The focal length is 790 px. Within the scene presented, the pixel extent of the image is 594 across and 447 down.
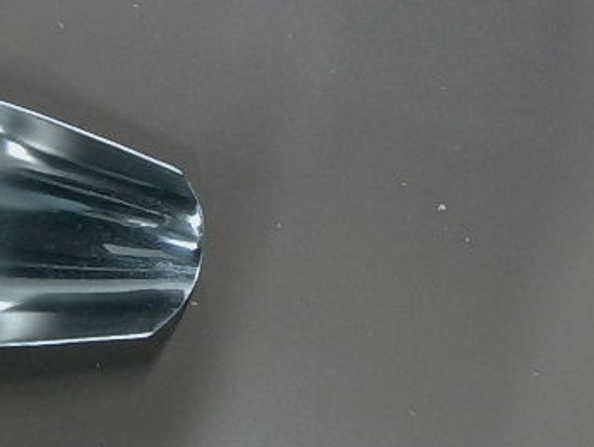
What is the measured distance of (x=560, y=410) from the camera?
0.339 meters

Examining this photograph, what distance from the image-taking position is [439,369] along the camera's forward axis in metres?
0.339

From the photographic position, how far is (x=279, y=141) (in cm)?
34.3

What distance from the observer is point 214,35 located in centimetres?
34.4

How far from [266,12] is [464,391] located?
0.604 feet

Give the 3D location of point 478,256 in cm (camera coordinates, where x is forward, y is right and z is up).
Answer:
(34.2, 7.8, -1.4)

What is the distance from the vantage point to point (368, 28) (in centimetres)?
34.5

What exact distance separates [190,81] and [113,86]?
3.4cm

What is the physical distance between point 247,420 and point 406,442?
0.221ft

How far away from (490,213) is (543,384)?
7.5 cm

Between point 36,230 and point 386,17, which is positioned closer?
point 36,230

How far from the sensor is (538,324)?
341 millimetres

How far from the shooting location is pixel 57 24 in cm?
34.4

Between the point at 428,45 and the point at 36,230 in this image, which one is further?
the point at 428,45

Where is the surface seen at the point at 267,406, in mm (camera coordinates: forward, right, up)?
(338, -12, -77)

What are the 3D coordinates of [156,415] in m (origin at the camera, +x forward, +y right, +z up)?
(0.337, -0.059, -0.081)

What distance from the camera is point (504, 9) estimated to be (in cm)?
34.6

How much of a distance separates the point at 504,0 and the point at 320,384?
0.607ft

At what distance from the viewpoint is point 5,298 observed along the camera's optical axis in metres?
0.320

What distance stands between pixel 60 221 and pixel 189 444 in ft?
0.353
